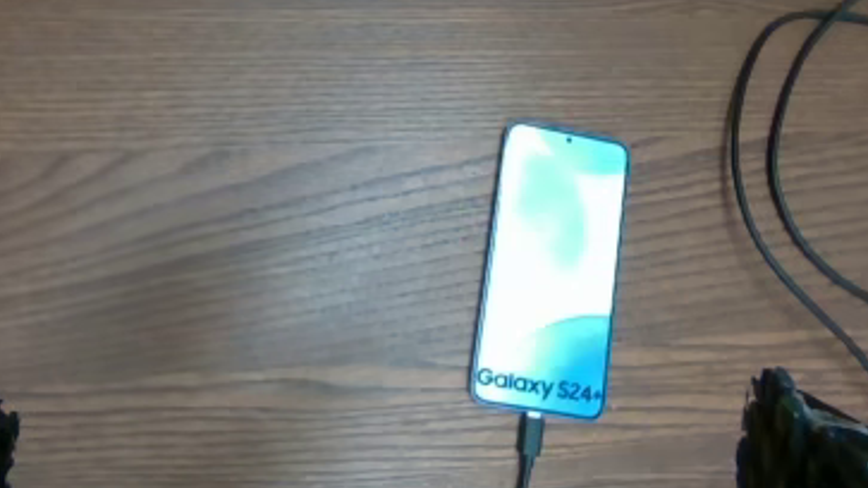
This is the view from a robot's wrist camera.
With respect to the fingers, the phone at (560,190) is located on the right.
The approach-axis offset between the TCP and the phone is 31.9 cm.
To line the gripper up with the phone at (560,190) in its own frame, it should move 10.1 cm to the right and 14.6 cm down.
